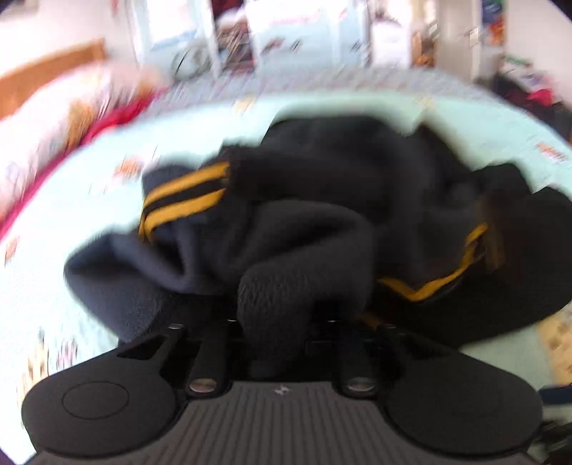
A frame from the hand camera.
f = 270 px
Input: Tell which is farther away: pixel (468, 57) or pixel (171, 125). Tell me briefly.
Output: Depth comparison of pixel (468, 57) and pixel (171, 125): the farther is pixel (468, 57).
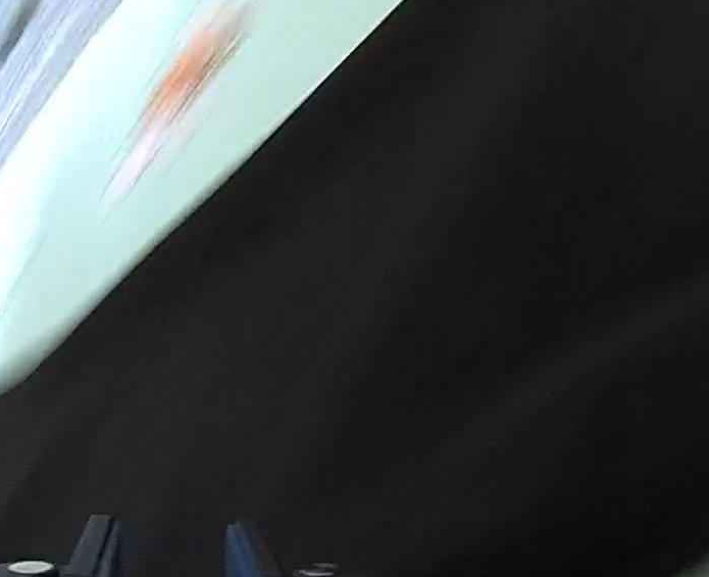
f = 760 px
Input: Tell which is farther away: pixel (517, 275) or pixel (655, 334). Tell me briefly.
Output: Depth comparison of pixel (517, 275) and pixel (655, 334): the farther is pixel (517, 275).
